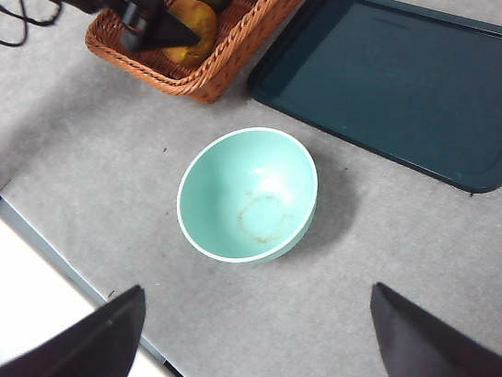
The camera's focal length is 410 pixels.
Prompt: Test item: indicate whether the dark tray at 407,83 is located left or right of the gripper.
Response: right

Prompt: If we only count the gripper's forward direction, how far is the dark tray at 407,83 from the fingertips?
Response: 11.8 inches

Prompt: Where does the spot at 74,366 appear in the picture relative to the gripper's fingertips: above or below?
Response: below

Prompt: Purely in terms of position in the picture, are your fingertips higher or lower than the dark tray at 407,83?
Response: lower

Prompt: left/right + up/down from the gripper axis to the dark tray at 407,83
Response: 5.5 inches to the right, 1.2 inches up

